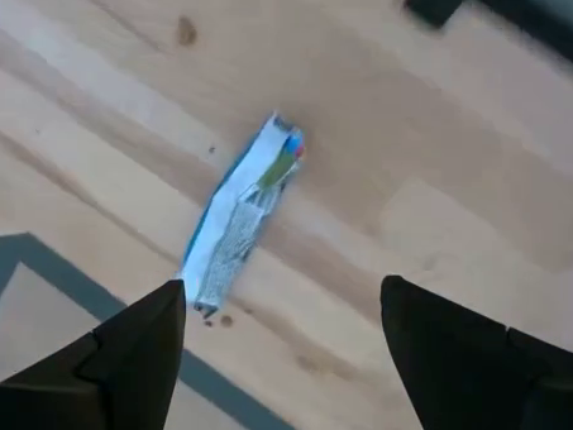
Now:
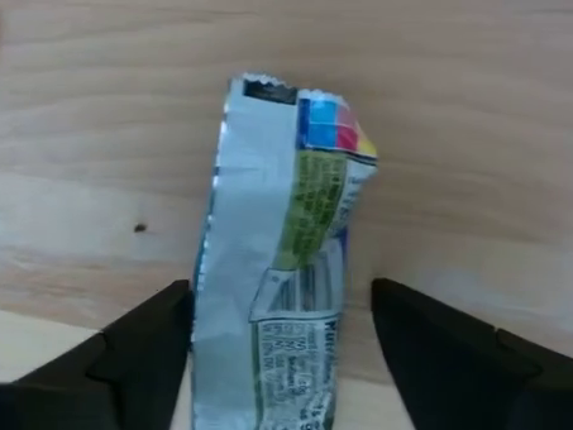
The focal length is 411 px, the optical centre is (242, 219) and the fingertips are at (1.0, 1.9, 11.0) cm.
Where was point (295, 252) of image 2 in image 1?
[264, 182]
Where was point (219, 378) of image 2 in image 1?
[216, 219]
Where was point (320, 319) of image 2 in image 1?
[261, 212]
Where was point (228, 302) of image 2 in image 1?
[232, 190]
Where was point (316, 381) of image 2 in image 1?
[249, 235]
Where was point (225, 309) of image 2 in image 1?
[232, 194]
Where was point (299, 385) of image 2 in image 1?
[242, 232]
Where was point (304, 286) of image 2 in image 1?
[261, 197]
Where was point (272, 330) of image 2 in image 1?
[242, 208]
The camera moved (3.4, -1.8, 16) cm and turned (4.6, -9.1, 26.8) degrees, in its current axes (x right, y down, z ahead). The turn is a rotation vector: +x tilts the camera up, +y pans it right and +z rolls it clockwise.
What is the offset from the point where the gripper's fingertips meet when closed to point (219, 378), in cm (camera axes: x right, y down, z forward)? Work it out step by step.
In image 1: (216, 219)
Lens distortion: small
With the camera's turn undone = (216, 219) rotated by (-4.6, 9.1, -26.8) degrees = (290, 248)
Disparity in y = 248 - 378 = -130 px
Pixels from centre = 248 - 219 = 29 px
Depth = (focal length · move down - pixels from centre · move ahead) / disparity = (411 · (-1.8) - 29 · 16) / (-130) = (-739.8 - 464) / (-130) = -1203.8 / (-130) = 9.3 cm
Right of the camera = (x - centre x) · depth / focal length = (219 - 242) · 9.3 / 411 = -0.5 cm
Down from the camera = (y - centre y) · depth / focal length = (378 - 219) · 9.3 / 411 = 3.6 cm
Offset = (right, down, depth) - fingertips = (-0.5, 3.6, 9.3) - (1.0, 1.9, 11.0) = (-1.5, 1.7, -1.7) cm
If I closed now, would that point be between the fingertips? maybe
